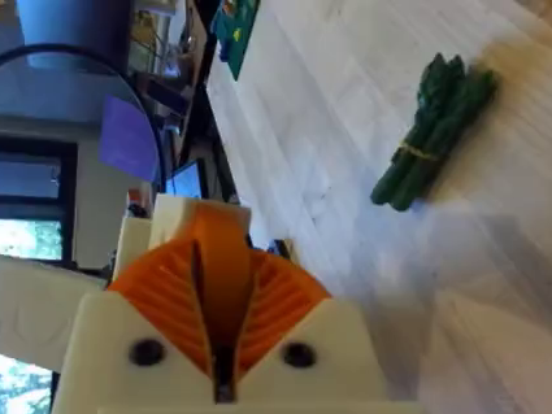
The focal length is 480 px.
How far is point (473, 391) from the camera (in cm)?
25.9
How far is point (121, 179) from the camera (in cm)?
328.5
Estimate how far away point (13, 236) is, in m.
3.05
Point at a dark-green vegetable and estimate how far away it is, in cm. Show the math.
Pixel: (433, 129)
Edge pixels: (403, 210), (465, 68)
Apparent size = √((465 - 403)² + (210 - 68)²) = 155 px
Physical size ≈ 9.0 cm
Depth = focal length × physical size / apparent size = 480 × 9.0 / 155 = 27.9 cm
